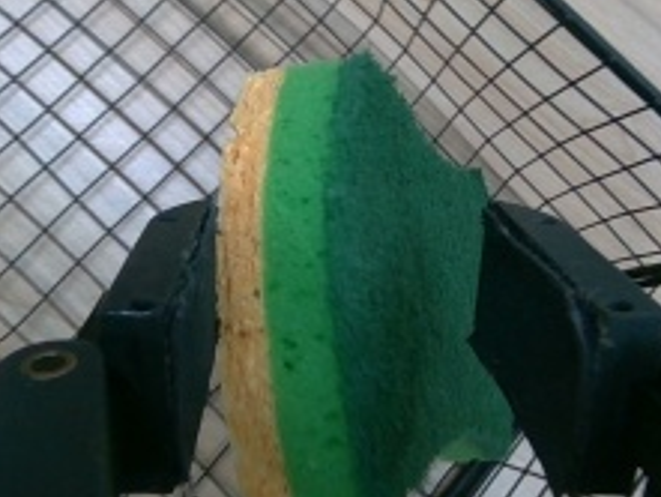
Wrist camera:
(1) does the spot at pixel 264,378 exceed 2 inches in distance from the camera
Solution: yes
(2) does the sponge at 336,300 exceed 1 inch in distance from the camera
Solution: yes
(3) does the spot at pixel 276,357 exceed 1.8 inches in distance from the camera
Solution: yes
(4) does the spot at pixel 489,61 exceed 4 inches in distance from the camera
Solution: yes
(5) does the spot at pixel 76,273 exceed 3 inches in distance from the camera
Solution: yes
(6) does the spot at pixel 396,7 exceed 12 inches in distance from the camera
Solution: no
